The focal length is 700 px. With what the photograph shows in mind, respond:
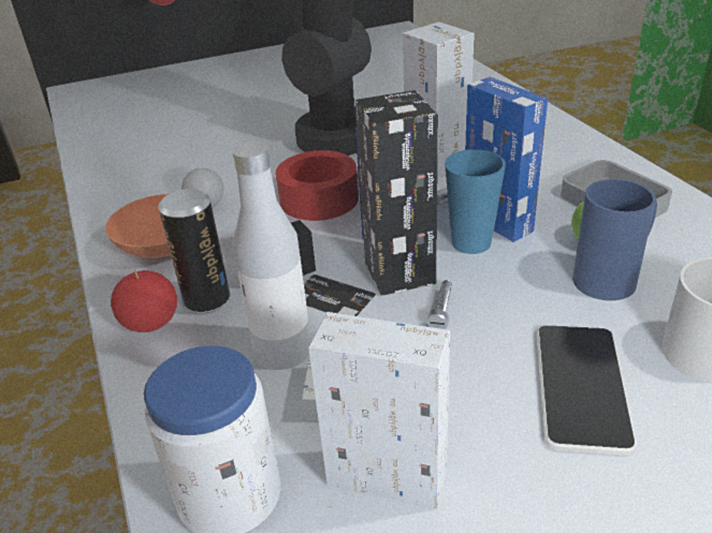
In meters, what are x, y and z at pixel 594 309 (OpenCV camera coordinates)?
(0.260, 0.047, 0.755)

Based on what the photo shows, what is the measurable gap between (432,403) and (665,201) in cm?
55.1

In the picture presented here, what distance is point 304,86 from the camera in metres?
1.034

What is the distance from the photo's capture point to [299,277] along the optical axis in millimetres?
667

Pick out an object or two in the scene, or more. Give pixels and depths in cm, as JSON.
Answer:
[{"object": "box", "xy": [441, 79], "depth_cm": 92.5}, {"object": "bolt", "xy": [440, 307], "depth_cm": 74.9}]

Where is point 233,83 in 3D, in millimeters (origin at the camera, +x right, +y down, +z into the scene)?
(-235, -353, 1356)

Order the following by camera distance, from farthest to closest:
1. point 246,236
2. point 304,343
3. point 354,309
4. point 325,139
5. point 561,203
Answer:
point 325,139 > point 561,203 > point 354,309 > point 304,343 > point 246,236

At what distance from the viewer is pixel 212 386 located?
1.659 feet

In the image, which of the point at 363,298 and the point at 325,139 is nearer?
the point at 363,298

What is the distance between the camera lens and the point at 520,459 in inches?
23.69

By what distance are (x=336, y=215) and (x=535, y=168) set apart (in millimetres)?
268

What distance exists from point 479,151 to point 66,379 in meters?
1.576

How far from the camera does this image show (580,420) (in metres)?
0.621

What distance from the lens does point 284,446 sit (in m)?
0.630

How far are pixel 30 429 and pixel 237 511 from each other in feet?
5.027

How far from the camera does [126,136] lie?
3.886ft

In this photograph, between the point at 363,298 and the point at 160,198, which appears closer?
the point at 363,298

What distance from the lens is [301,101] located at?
1.266 meters
